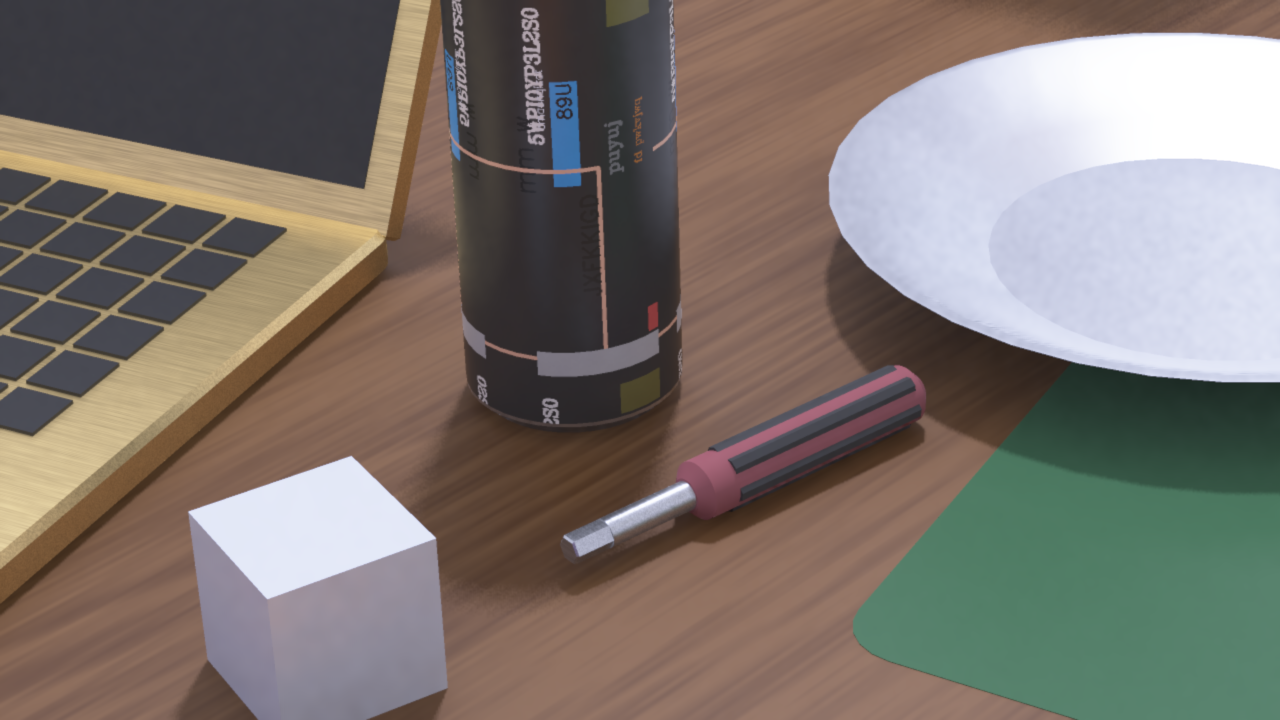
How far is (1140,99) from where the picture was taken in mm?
800

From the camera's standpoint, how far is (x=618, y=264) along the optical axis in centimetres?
65.6

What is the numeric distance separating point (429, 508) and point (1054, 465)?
5.72 inches

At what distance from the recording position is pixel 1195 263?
735 millimetres

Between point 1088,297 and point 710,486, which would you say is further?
point 1088,297

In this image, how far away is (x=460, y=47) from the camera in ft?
2.089

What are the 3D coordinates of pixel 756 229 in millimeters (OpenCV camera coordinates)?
(31, -35, 767)

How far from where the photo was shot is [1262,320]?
2.324 feet

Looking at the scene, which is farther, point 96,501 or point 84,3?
point 84,3

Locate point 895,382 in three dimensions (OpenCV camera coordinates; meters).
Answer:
(0.060, 0.005, 0.668)

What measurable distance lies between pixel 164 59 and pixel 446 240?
9.2 centimetres

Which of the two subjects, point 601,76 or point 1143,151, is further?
point 1143,151

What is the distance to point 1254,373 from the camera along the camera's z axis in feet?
2.159

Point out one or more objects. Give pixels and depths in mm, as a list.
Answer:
- screwdriver [766, 457]: 645 mm

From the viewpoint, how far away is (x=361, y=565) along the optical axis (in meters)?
0.568

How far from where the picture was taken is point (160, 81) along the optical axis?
77.5 centimetres

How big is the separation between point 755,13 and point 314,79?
0.613 ft
